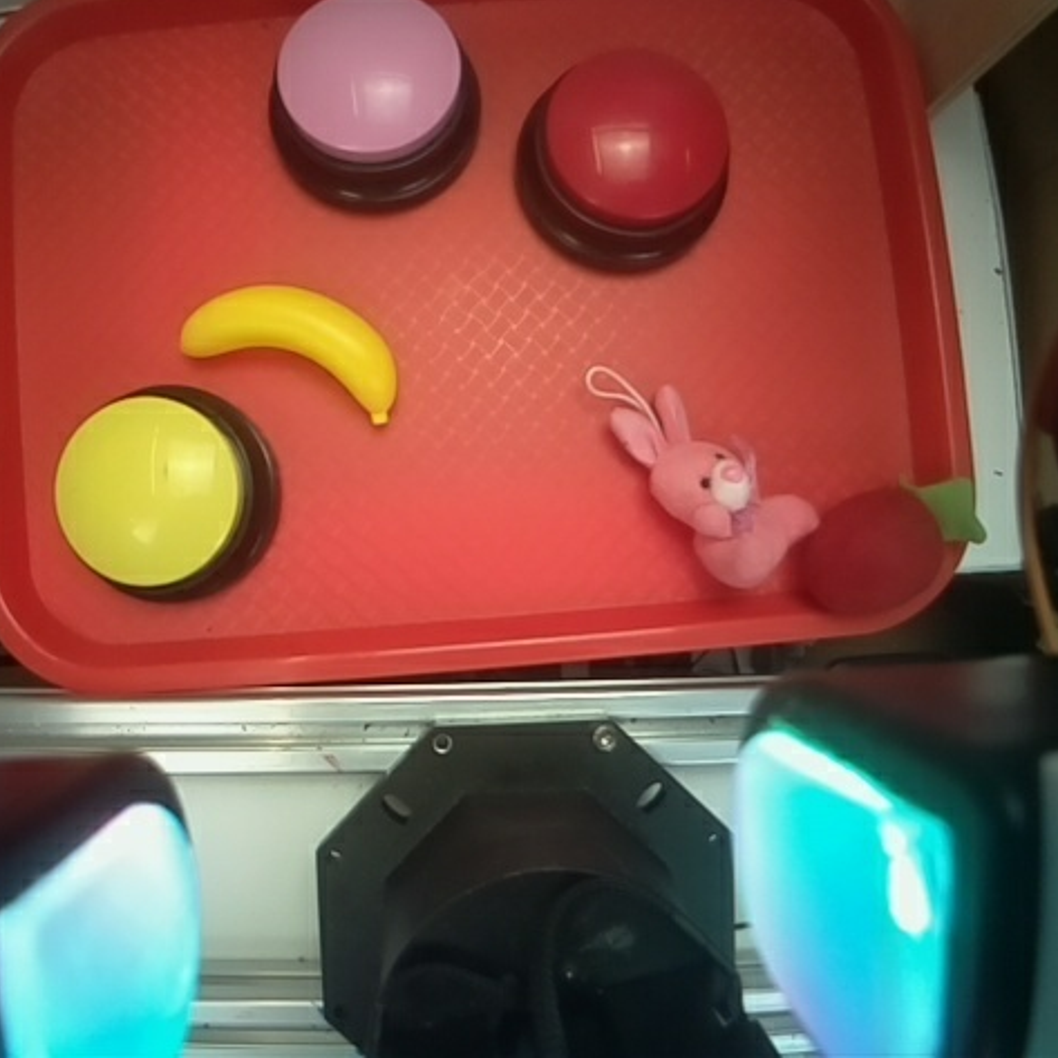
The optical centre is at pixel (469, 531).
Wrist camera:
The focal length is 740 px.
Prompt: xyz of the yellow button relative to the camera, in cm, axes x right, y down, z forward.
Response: (-11.4, -1.2, 26.2)

